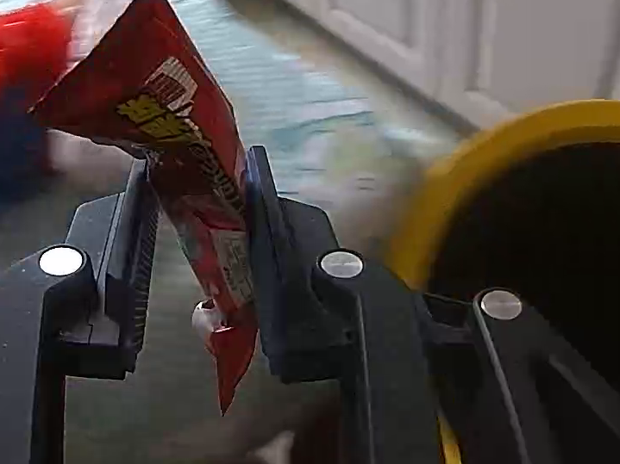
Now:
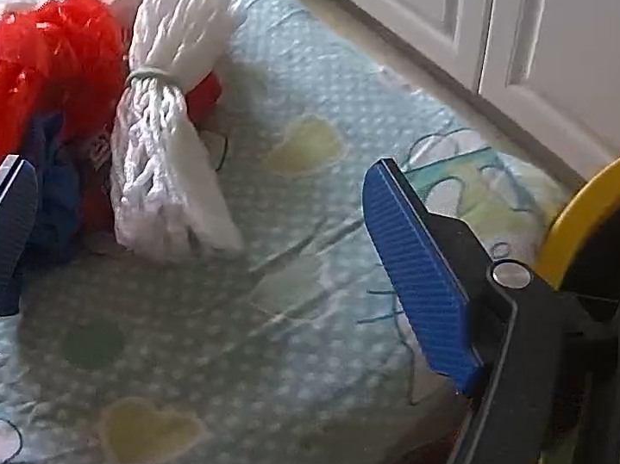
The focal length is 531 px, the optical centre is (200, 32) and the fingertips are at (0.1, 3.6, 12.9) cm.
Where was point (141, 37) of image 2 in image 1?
[86, 35]
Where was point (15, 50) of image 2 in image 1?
out of view
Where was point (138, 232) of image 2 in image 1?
[95, 181]
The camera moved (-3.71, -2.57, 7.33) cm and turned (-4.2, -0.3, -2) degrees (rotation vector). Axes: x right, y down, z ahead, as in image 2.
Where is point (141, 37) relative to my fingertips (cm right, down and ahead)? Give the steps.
In image 1: (86, 35)
Lens distortion: small
Without the rotation = (86, 35) rotated by (4.2, 0.3, 2) degrees = (89, -8)
Parallax in x = 89 - 141 = -52 px
Pixels from centre = 89 - 200 = -111 px
Depth = (focal length * move right - pixels from centre * move ahead) / parallax = (531 * (-3.71) - (-111) * 7.33) / (-52) = (-1970.01 - (-813.63)) / (-52) = -1156.38 / (-52) = 22.2 cm
Right of the camera = (x - centre x) * depth / focal length = (141 - 200) * 22.2 / 531 = -2.5 cm
Down from the camera = (y - centre y) * depth / focal length = (37 - 32) * 22.2 / 531 = 0.2 cm
Offset = (right, down, depth) - fingertips = (-2.5, 0.2, 22.2) - (0.1, 3.6, 12.9) = (-2.6, -3.4, 9.3) cm
Would the fingertips close on that exact spot? no
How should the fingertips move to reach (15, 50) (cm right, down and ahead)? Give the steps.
In image 1: out of view, so can't triangulate
Depth by eye: about 17.9 cm
Right of the camera: about -6.6 cm
Down from the camera: about 0.6 cm
Offset = (right, down, depth) - fingertips = (-6.6, 0.6, 17.9) - (0.1, 3.6, 12.9) = (-6.7, -3.0, 5.0) cm
Would the fingertips close on that exact spot? no
